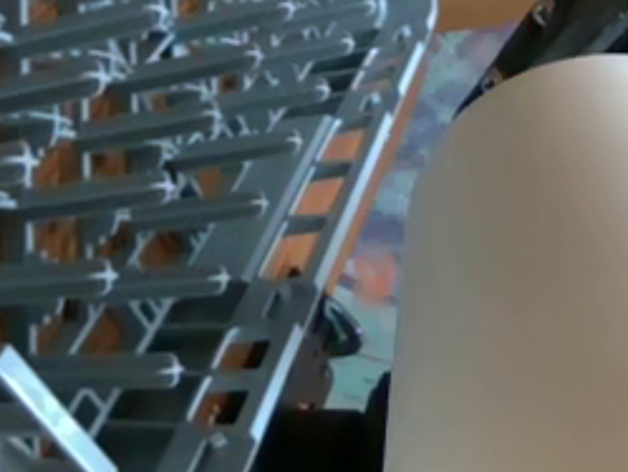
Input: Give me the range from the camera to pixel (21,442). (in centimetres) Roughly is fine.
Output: 30 centimetres from the camera.
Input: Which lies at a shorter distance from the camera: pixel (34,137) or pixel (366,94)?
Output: Pixel (34,137).
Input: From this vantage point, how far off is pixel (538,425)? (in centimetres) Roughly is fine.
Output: 7 centimetres or so.
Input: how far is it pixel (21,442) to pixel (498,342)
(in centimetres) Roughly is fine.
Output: Roughly 26 centimetres in a straight line.
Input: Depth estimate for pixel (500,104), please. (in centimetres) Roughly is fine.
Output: 11 centimetres, roughly.
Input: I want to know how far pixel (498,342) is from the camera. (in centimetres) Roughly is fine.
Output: 8 centimetres.
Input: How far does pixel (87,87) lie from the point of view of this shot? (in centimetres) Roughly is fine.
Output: The depth is 31 centimetres.
